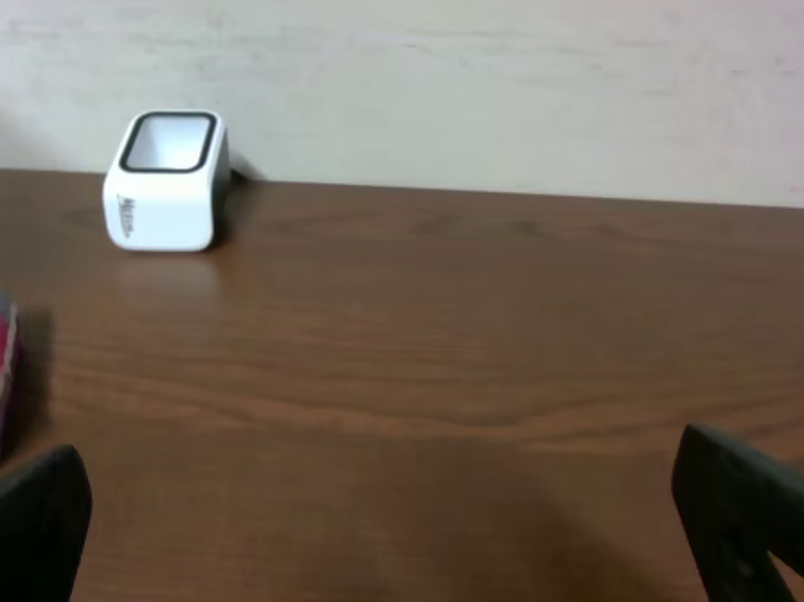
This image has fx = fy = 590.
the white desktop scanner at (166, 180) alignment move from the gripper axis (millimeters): left by 162, down by 52
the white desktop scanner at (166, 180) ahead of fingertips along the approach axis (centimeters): 38
